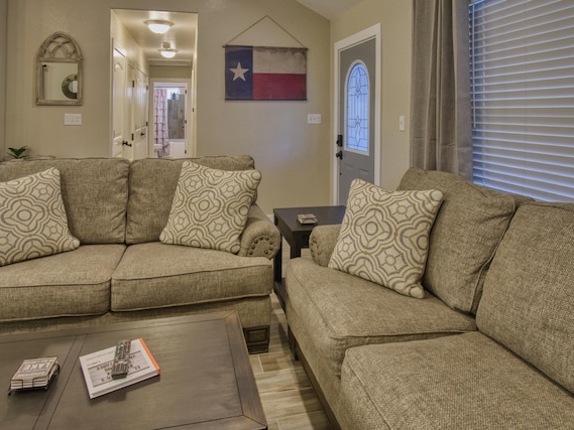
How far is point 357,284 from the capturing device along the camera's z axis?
2.07 metres

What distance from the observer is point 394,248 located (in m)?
2.08

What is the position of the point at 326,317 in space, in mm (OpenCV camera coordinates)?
(147, 384, 1773)

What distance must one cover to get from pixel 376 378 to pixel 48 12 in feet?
16.1

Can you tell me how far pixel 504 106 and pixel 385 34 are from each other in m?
1.72

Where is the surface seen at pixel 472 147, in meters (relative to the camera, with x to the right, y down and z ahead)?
(1.07, -0.39, 2.72)

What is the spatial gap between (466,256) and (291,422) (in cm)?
98

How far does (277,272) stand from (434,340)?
5.42 ft

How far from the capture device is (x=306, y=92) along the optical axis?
5.37 metres

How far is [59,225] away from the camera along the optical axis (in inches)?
103

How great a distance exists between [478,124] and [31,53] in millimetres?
4259

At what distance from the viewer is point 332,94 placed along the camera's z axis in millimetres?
5359

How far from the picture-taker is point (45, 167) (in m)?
2.82

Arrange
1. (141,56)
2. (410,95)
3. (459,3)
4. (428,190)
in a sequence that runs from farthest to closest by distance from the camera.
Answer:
(141,56), (410,95), (459,3), (428,190)

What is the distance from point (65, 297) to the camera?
85.9 inches

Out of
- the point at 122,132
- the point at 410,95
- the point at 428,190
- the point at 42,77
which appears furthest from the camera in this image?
the point at 122,132

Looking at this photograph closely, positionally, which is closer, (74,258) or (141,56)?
(74,258)

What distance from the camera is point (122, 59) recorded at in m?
5.92

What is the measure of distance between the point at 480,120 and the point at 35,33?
428cm

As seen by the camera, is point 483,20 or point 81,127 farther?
point 81,127

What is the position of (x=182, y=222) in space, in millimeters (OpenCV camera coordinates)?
(-602, 41, 2746)

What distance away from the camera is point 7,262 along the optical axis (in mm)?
2385

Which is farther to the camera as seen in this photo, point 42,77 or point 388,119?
point 42,77
